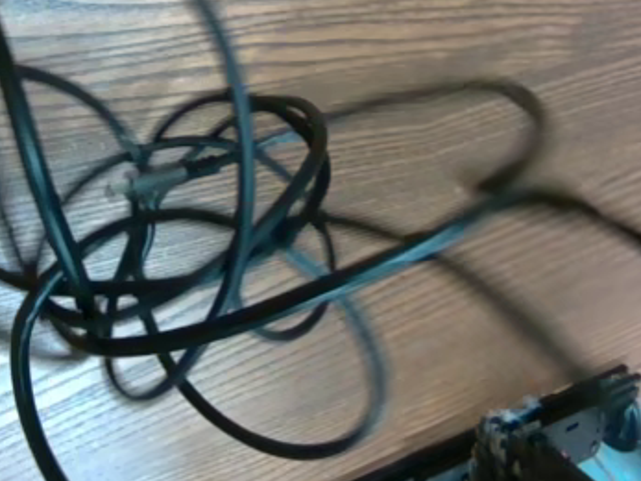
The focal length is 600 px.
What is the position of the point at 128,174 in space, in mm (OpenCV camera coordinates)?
(-94, -32, 284)

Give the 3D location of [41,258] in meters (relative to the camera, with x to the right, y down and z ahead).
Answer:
(-0.137, 0.009, 0.278)

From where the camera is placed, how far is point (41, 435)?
1.041ft

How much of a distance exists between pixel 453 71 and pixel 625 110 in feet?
0.54

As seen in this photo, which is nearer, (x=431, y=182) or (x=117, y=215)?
(x=117, y=215)

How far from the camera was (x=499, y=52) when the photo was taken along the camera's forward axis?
37.3 centimetres

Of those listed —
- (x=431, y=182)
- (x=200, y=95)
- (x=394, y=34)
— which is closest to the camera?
(x=200, y=95)

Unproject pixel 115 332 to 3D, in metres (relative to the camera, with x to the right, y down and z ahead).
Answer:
(-0.112, 0.050, 0.315)

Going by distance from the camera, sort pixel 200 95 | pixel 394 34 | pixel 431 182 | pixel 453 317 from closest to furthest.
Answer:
pixel 200 95 → pixel 394 34 → pixel 431 182 → pixel 453 317

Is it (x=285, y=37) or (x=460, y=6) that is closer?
(x=285, y=37)

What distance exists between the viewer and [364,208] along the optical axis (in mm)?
369

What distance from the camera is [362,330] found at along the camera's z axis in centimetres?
41.2

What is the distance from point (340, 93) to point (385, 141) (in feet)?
0.15

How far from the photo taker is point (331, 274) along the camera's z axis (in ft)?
1.21

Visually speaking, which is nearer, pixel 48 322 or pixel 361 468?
pixel 48 322

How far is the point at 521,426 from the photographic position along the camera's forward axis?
52.4 cm

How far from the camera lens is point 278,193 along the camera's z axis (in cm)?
33.3

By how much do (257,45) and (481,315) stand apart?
27.5 cm

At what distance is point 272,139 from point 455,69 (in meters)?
0.12

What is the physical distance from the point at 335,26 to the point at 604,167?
258 millimetres

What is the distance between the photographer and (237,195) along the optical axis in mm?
320

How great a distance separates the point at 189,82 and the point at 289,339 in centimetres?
17.6

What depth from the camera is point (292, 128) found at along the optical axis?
12.66 inches
